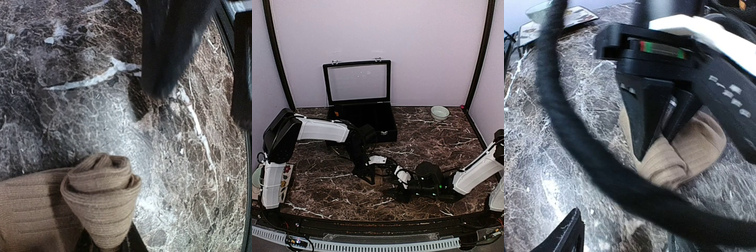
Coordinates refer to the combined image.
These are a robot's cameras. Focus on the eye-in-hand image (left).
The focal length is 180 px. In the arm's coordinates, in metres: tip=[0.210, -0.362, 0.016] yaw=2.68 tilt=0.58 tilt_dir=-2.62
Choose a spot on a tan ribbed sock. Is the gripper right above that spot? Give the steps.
Tan ribbed sock: at (16, 212)
Spot straight below the gripper: (105, 217)
Offset right in the image ≈ -0.050 m
Offset up in the image ≈ 0.011 m
Image right, in the arm's axes = (cos(yaw), sin(yaw)) = (cos(2.68), sin(2.68)) = (-0.895, 0.445)
Image up, in the arm's axes = (-sin(yaw), cos(yaw)) = (-0.445, -0.895)
Move = offset right * image right + offset up * image up = -0.050 * (-0.895, 0.445) + 0.011 * (-0.445, -0.895) = (0.040, -0.032) m
New position = tip + move = (0.210, -0.362) + (0.040, -0.032) = (0.250, -0.394) m
Length of the move = sqrt(0.040^2 + (-0.032)^2) = 0.051 m
Lined up (within 0.02 m)? 0.051 >= 0.02, so no
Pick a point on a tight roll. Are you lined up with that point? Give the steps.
Tight roll: at (100, 193)
Spot straight below the gripper: (105, 217)
Offset right in the image ≈ -0.013 m
Offset up in the image ≈ 0.026 m
Image right, in the arm's axes = (cos(yaw), sin(yaw)) = (cos(2.68), sin(2.68)) = (-0.895, 0.445)
Image up, in the arm's axes = (-sin(yaw), cos(yaw)) = (-0.445, -0.895)
Move = offset right * image right + offset up * image up = -0.013 * (-0.895, 0.445) + 0.026 * (-0.445, -0.895) = (0.000, -0.029) m
New position = tip + move = (0.210, -0.362) + (0.000, -0.029) = (0.210, -0.391) m
Length of the move = sqrt(0.000^2 + (-0.029)^2) = 0.029 m
Lined up (within 0.02 m)? 0.029 >= 0.02, so no
